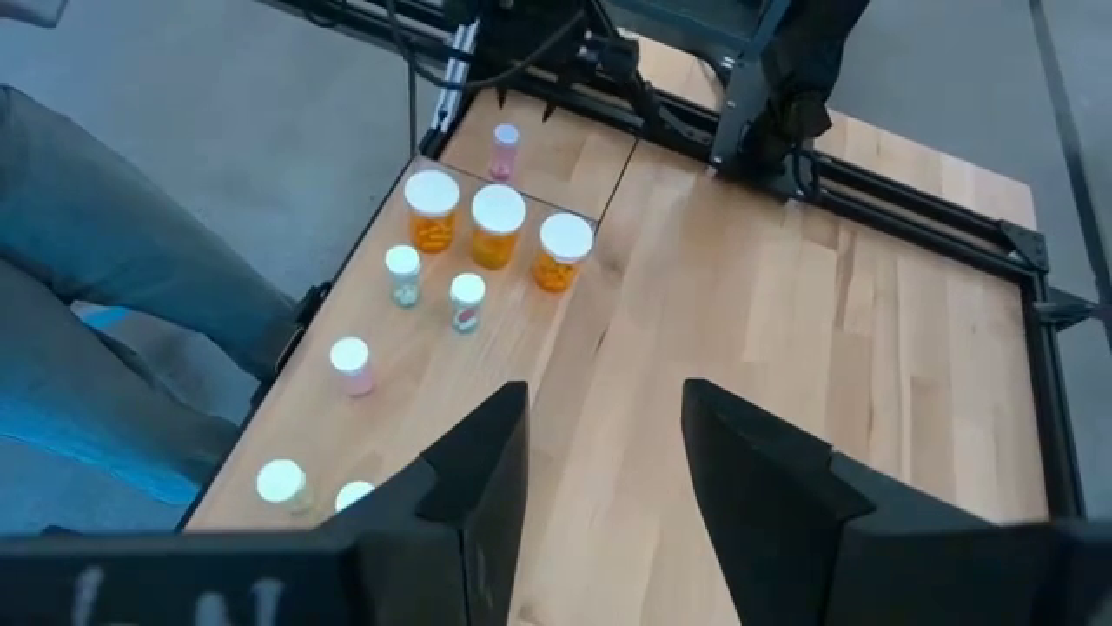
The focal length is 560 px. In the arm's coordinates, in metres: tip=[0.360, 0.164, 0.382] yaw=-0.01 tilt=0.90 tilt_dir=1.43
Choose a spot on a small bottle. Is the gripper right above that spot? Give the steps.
Small bottle: at (469, 287)
Going straight down, the gripper lands at: (493, 583)
Error right in the picture ≈ -0.036 m
Error up in the picture ≈ 0.201 m
Picture right, in the arm's axes = (cos(yaw), sin(yaw)) = (cos(-0.01), sin(-0.01)) = (1.000, -0.010)
Picture up, in the arm's axes = (-sin(yaw), cos(yaw)) = (0.010, 1.000)
Move = error right * picture right + error up * picture up = -0.036 * (1.000, -0.010) + 0.201 * (0.010, 1.000) = (-0.034, 0.201) m
Target = tip + move = (0.360, 0.164) + (-0.034, 0.201) = (0.326, 0.365) m
Length of the move = sqrt((-0.034)^2 + 0.201^2) = 0.204 m
Lined up (within 0.02 m)? 0.204 >= 0.02, so no
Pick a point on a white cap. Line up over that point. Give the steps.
White cap: at (499, 202)
Going straight down, the gripper lands at: (493, 583)
Error right in the picture ≈ -0.018 m
Error up in the picture ≈ 0.281 m
Picture right, in the arm's axes = (cos(yaw), sin(yaw)) = (cos(-0.01), sin(-0.01)) = (1.000, -0.010)
Picture up, in the arm's axes = (-sin(yaw), cos(yaw)) = (0.010, 1.000)
Move = error right * picture right + error up * picture up = -0.018 * (1.000, -0.010) + 0.281 * (0.010, 1.000) = (-0.015, 0.281) m
Target = tip + move = (0.360, 0.164) + (-0.015, 0.281) = (0.345, 0.445) m
Length of the move = sqrt((-0.015)^2 + 0.281^2) = 0.281 m
Lined up before the move (within 0.02 m)? 0.281 >= 0.02, so no
